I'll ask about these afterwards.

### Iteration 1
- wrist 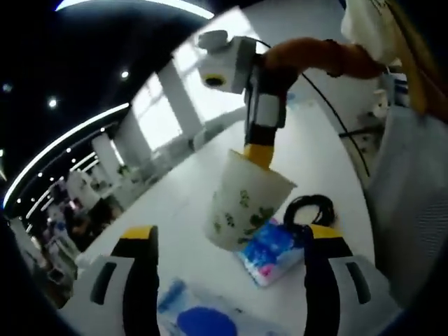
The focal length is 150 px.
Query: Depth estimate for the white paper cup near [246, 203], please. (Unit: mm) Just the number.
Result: 109

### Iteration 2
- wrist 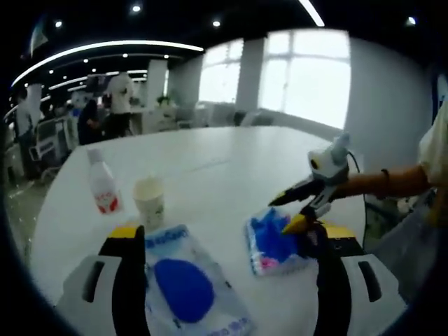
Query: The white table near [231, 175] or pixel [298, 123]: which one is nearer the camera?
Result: white table near [231, 175]

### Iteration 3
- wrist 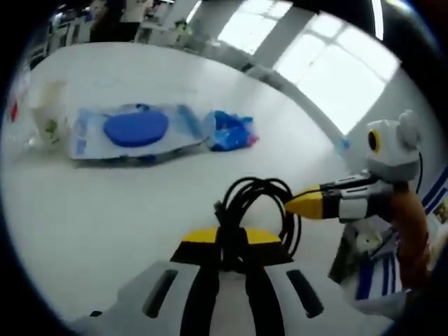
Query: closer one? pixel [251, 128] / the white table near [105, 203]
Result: white table near [105, 203]
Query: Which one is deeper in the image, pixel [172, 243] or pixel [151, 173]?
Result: pixel [151, 173]
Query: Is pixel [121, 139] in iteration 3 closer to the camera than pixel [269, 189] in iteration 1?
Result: No
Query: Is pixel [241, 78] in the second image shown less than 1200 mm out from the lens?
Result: No
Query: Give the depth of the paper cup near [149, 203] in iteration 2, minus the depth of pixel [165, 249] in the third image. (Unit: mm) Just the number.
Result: 101
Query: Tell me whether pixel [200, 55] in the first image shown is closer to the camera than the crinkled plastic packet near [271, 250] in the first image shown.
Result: No
